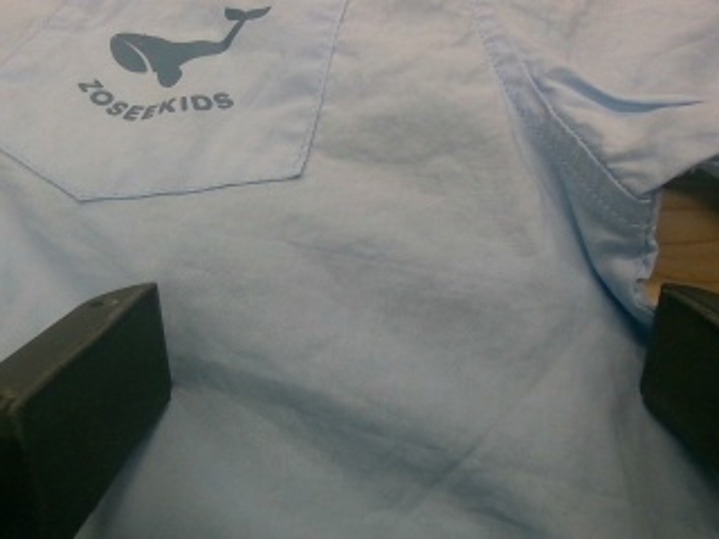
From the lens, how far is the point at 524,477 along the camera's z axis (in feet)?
0.29

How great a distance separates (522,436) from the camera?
0.09 meters

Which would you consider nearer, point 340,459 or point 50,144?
point 340,459

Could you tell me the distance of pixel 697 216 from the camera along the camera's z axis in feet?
0.37

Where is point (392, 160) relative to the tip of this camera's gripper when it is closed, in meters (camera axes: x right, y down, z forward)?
(-0.002, -0.032, 0.002)

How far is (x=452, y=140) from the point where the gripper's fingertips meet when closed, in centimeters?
3.9

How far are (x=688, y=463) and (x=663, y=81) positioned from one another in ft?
0.32

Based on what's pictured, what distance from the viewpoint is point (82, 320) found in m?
0.07

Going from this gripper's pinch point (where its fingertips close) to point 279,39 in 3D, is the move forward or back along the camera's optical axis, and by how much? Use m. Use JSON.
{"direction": "forward", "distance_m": 0.025}

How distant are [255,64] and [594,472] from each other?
0.12 meters

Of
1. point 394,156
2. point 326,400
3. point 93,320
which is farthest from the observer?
point 394,156

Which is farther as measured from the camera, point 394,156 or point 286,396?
point 394,156

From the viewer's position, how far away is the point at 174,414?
9.3 centimetres

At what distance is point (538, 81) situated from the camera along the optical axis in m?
0.12

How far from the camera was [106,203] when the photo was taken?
0.11m

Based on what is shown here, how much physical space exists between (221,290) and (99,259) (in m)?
0.03

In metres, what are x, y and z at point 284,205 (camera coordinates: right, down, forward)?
(-0.017, -0.015, 0.112)

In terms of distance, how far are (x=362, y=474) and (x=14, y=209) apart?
0.313 feet

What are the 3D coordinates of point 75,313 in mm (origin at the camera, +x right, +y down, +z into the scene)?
(-42, 6, 71)

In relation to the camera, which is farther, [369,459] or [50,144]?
[50,144]

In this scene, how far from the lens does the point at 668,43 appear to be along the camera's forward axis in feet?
0.44

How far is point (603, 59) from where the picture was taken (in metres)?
0.13

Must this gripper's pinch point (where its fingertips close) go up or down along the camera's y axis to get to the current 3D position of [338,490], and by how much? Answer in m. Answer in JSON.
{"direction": "down", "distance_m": 0.033}

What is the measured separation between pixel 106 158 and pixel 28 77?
0.129 feet

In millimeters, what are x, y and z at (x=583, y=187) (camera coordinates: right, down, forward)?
(46, -17, 100)

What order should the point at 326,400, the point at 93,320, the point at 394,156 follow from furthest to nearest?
1. the point at 394,156
2. the point at 326,400
3. the point at 93,320
